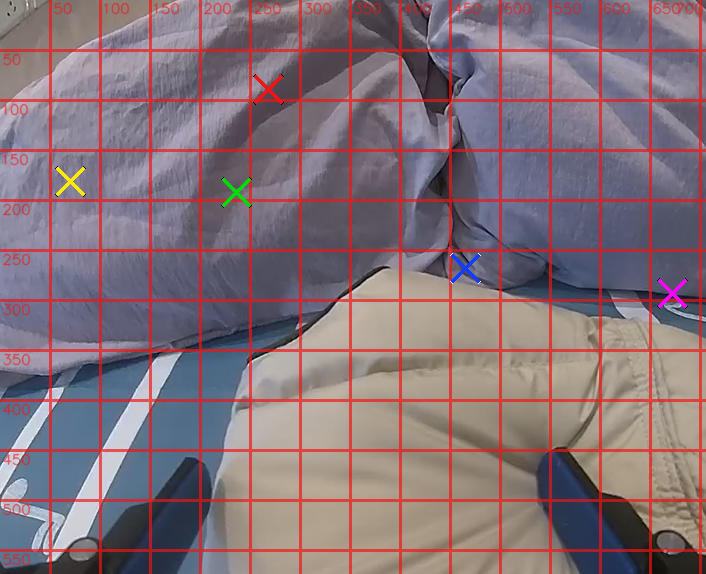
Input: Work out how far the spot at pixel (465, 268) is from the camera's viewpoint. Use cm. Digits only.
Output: 33.6
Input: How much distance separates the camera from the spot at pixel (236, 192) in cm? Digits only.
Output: 29.8
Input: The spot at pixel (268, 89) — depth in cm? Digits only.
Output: 28.2
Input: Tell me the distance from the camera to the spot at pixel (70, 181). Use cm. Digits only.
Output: 29.4
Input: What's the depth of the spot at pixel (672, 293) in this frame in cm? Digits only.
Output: 27.7
